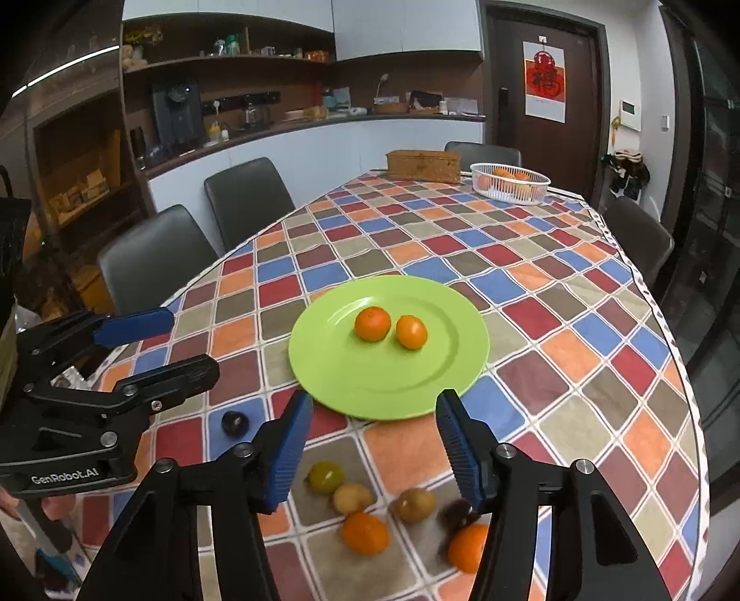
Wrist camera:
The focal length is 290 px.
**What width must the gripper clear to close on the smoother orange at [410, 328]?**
Approx. 1.5 inches.

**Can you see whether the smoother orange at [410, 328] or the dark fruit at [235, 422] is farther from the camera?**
The smoother orange.

